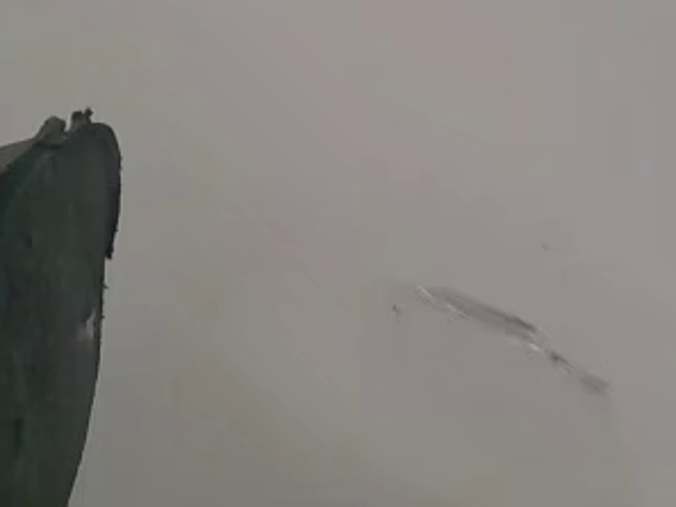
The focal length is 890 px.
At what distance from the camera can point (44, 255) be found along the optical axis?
3.03 inches

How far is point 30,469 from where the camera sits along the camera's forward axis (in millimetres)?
75

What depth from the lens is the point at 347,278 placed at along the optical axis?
0.15m

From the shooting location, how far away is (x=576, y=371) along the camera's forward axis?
6.15 inches

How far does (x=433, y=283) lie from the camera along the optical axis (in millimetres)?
160

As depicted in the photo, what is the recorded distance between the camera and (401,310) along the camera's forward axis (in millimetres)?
153

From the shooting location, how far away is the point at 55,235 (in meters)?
0.08

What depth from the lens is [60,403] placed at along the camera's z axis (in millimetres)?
82
